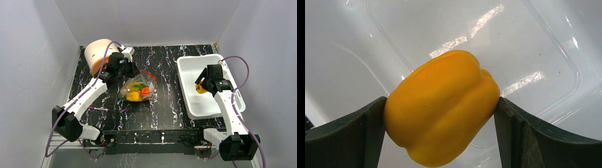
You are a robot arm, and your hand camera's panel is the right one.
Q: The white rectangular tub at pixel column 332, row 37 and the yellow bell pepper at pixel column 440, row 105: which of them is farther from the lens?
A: white rectangular tub
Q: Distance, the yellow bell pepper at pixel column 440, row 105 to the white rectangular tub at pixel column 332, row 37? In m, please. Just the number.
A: 0.220
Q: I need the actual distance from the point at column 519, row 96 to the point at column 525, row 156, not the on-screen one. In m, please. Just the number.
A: 0.208
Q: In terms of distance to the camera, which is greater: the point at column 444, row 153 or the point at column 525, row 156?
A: point at column 444, row 153
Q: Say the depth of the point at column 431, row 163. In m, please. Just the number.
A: 0.129
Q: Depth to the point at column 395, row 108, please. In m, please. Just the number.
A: 0.120
